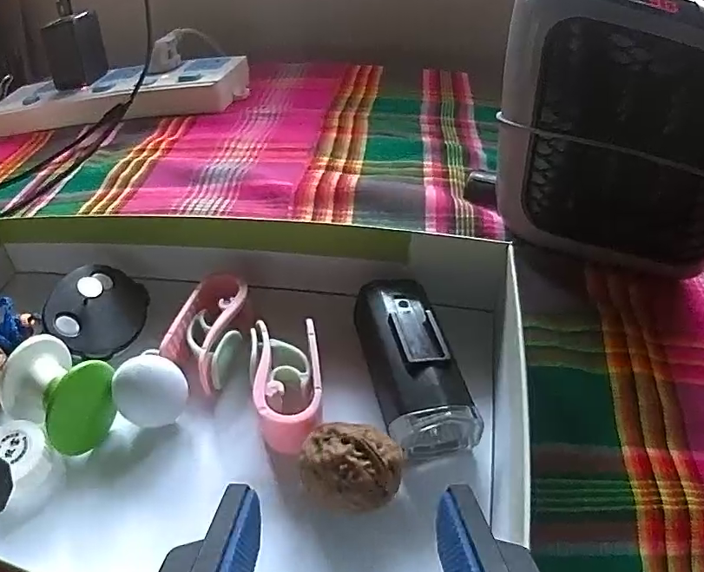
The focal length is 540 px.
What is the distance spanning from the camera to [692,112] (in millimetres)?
175

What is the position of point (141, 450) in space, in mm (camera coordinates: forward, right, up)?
(164, -71, -54)

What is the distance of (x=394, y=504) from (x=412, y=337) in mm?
54

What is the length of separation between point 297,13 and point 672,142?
1.458 ft

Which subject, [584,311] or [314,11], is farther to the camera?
[314,11]

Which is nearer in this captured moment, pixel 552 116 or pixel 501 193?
pixel 552 116

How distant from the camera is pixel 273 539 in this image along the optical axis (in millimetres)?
141

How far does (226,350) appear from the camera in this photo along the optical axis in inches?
7.13

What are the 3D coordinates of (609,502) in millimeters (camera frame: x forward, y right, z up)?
(148, 84, -67)

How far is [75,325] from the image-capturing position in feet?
0.612

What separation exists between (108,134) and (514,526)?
0.387m

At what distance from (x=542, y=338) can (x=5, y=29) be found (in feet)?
2.222

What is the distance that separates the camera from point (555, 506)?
14.8 centimetres

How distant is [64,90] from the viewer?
41.1 centimetres

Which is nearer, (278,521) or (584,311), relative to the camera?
(278,521)

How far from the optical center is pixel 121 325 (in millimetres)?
195

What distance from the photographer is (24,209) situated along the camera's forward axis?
0.299m

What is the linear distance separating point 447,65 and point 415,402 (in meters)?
0.463

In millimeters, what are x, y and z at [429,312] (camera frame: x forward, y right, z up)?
(182, 26, -9)

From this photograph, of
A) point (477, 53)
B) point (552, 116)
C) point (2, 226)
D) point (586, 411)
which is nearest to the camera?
point (586, 411)

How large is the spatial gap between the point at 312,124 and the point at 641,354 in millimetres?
261

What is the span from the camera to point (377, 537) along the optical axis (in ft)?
0.465

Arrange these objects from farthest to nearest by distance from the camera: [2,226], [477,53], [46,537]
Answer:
[477,53] > [2,226] > [46,537]
